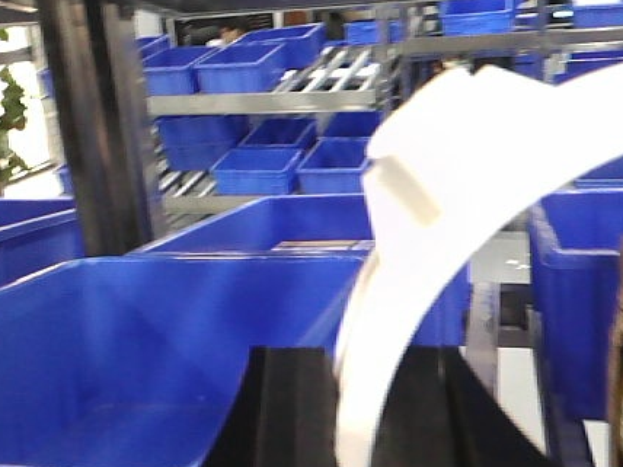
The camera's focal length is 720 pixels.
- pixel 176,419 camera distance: 0.684 m.
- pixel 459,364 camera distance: 0.106 m.
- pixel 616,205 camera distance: 1.080 m.
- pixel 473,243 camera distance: 0.100 m.
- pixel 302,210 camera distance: 1.042 m.
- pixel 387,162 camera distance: 0.110 m.
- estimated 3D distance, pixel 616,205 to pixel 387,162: 1.073 m.
